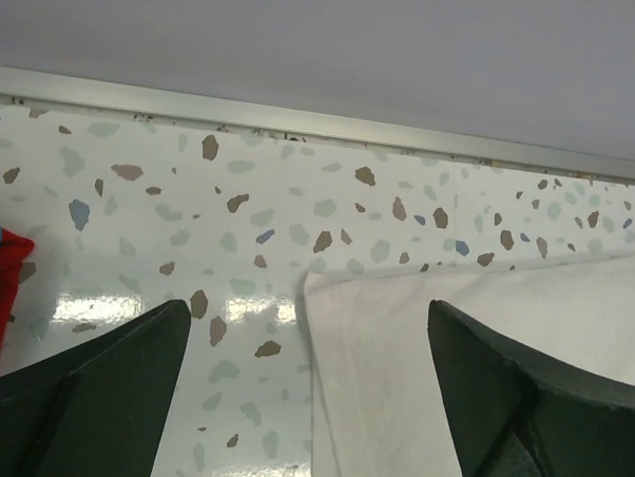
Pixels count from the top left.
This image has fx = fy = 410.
range to pixel [331, 232]:
13.1in
3D dist pixel [8, 139] to pixel [511, 421]:
13.4in
depth at pixel [418, 297]:
13.5in
camera-to-pixel [370, 278] distance:
13.2in
pixel [536, 244] distance from viewpoint:
15.1in
estimated 3D distance, pixel [546, 365] to pixel [536, 244]:
13.4in
